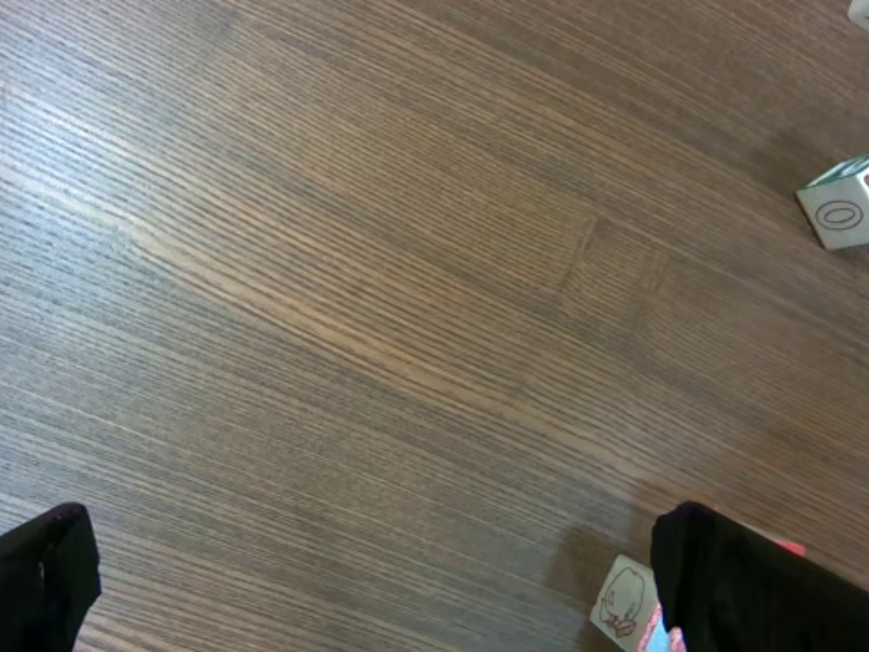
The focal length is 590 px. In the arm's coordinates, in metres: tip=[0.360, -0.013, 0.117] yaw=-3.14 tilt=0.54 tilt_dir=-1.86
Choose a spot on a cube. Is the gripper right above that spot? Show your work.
Cube: pixel (864, 201)
Going straight down, the gripper lands at: (323, 435)
Error right in the image: about 0.217 m
Error up in the image: about 0.096 m
Image right, in the arm's axes = (cos(yaw), sin(yaw)) = (cos(-3.14), sin(-3.14)) = (-1.000, -0.002)
Image up, in the arm's axes = (-sin(yaw), cos(yaw)) = (0.002, -1.000)
Move = error right * image right + error up * image up = 0.217 * (-1.000, -0.002) + 0.096 * (0.002, -1.000) = (-0.217, -0.096) m
New position = tip + move = (0.360, -0.013) + (-0.217, -0.096) = (0.143, -0.109) m
Length of the move = sqrt((-0.217)^2 + (-0.096)^2) = 0.237 m
Lined up (within 0.02 m)? 0.237 >= 0.02, so no
